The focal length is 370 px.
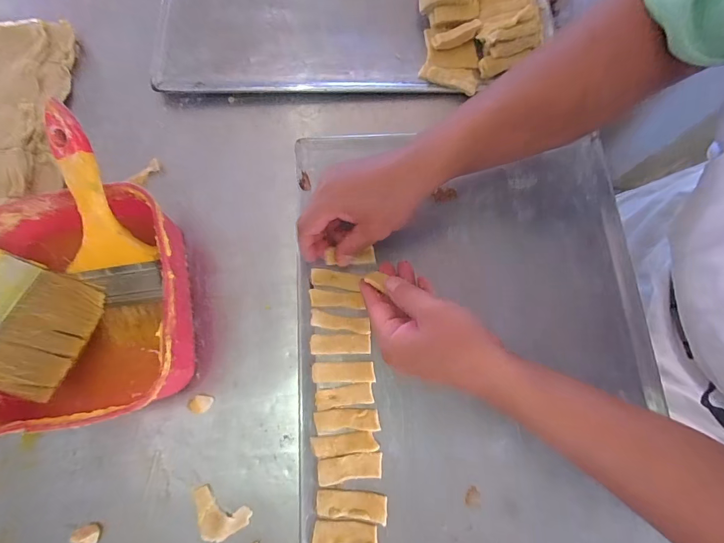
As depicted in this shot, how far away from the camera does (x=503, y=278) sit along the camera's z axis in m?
0.387

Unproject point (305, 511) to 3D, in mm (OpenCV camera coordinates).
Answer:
(-49, 208, 323)

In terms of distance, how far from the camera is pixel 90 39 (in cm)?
46.4

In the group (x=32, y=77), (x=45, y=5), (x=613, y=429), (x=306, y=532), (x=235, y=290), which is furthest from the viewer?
(x=45, y=5)

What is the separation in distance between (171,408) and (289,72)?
1.235 ft

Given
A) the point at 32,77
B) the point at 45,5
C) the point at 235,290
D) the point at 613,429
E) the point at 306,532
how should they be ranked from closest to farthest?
the point at 613,429, the point at 306,532, the point at 235,290, the point at 32,77, the point at 45,5

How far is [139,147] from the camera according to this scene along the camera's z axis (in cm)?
42.2

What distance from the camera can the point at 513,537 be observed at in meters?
0.316

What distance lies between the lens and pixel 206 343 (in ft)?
1.197

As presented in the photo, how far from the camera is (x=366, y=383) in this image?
1.141 ft

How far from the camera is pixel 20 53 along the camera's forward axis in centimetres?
42.5

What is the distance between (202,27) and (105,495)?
19.84 inches

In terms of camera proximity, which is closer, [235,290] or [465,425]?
[465,425]

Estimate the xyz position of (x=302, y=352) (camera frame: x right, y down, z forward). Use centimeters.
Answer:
(-5.7, 7.9, 35.9)

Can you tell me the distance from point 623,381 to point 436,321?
0.205 metres

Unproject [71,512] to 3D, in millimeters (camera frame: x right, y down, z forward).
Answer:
(-255, 212, 327)

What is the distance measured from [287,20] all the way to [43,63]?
284mm

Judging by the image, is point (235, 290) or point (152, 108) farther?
point (152, 108)

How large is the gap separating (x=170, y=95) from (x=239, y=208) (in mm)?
164

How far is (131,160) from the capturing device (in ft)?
1.363

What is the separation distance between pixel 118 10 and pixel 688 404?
810 mm

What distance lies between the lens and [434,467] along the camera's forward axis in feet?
1.089
